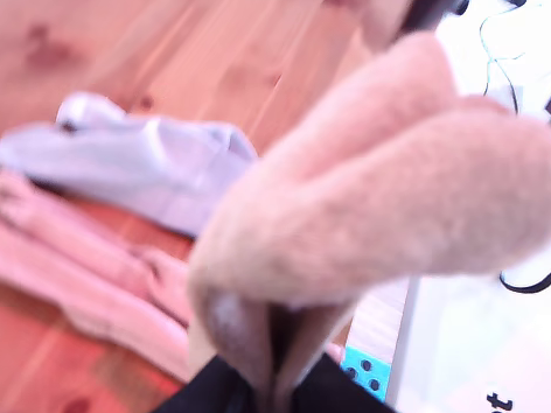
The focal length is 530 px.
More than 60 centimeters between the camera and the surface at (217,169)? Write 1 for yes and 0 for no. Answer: 0
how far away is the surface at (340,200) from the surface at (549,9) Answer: Approximately 285.0 centimeters.
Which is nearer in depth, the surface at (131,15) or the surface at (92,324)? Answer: The surface at (92,324).
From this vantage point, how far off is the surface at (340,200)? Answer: Approximately 7.0 centimeters.
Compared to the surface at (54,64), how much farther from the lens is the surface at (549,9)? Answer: Approximately 205.7 centimeters.
